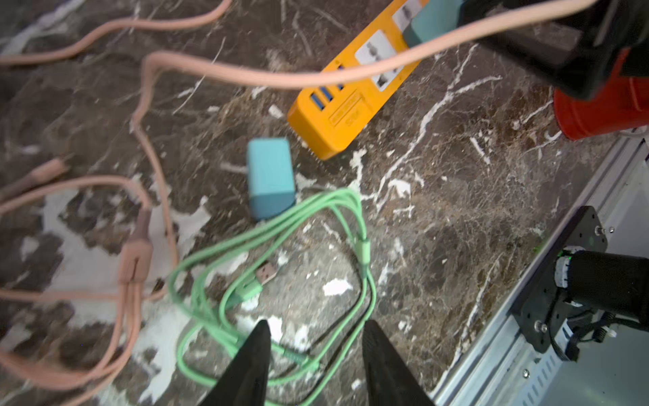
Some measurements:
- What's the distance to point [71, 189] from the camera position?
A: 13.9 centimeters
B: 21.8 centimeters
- A: 13.9 centimeters
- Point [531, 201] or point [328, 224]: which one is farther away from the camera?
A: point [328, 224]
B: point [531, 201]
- B: point [531, 201]
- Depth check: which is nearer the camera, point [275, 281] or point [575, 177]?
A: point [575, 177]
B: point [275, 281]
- B: point [275, 281]
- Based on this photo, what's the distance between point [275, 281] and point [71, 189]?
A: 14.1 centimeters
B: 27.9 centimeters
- A: 14.1 centimeters
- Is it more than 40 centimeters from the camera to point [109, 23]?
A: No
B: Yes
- A: No
